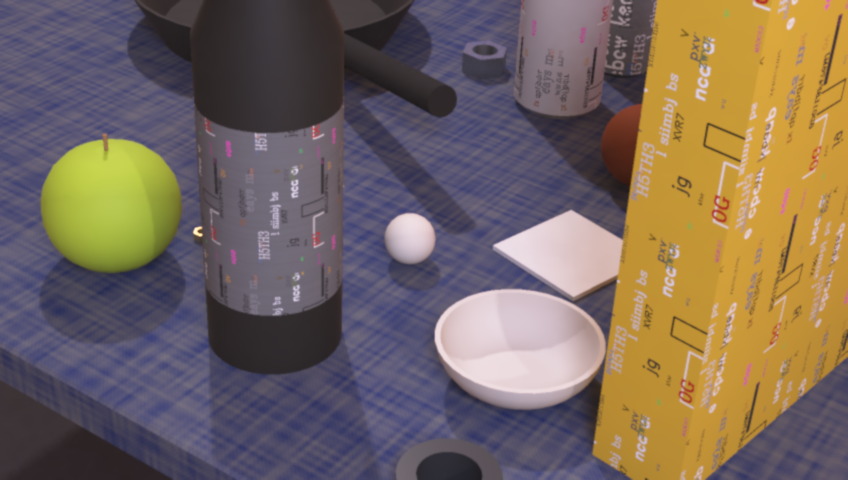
In this picture, how far from the camera is the tile at pixel 566,254 in mm? A rough figure will do.
841
What's the depth to the nut at pixel 484,59 in mm? A rough figure will do.
1042
Report the depth value at the surface at 776,421. (in mm) A rough figure will do.
719
Estimate how far the nut at pixel 484,59 lies from the tile at pixel 566,254 in the physical scene. (in mm) A rough figure will do.
254
Which object, the surface at 207,92 or the bowl at pixel 519,348, has more distance to the camera?
bowl at pixel 519,348
How far back from the lens is the ball at pixel 409,238 in mm? A rough figure will do.
811
Camera-to-surface at 189,390 range in mm? A rough figure will do.
722
Tell me the distance from the camera to the surface at 524,314. (in mm) A rough figure will do.
763
